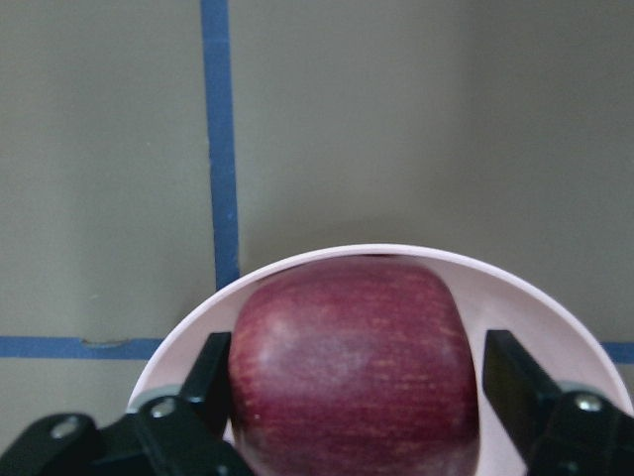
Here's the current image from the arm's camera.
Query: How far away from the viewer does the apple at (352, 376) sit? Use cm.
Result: ~11.6 centimetres.
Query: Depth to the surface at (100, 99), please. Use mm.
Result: ~173 millimetres.
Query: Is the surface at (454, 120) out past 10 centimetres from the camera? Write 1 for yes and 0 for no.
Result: 1
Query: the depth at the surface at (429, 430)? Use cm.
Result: ~11.5 centimetres.
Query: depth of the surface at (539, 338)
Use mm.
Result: ~171 millimetres.
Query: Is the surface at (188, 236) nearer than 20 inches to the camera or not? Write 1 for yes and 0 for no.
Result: 1
